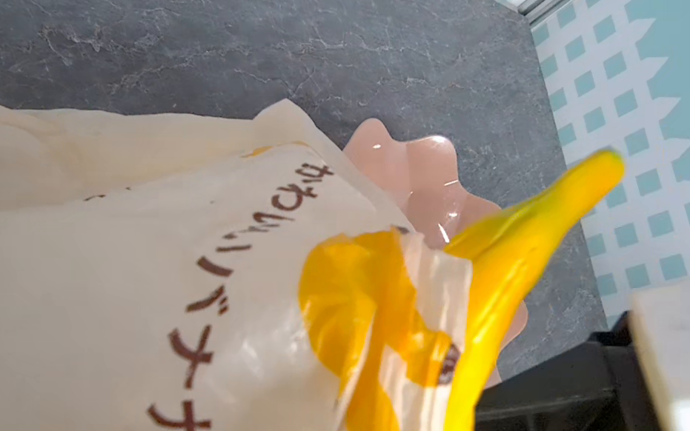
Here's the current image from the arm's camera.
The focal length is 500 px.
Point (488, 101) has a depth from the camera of 27.2 inches.
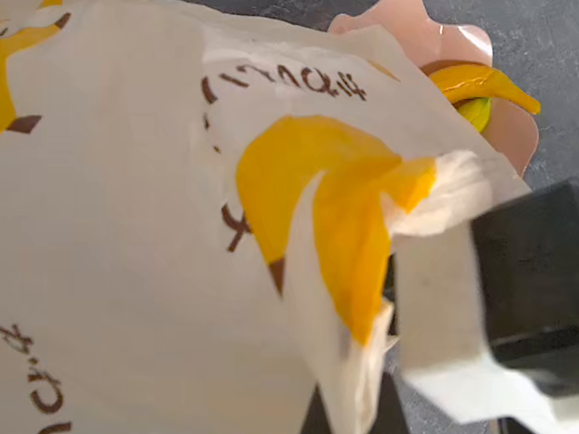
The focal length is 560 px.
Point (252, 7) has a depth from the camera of 17.5 inches.
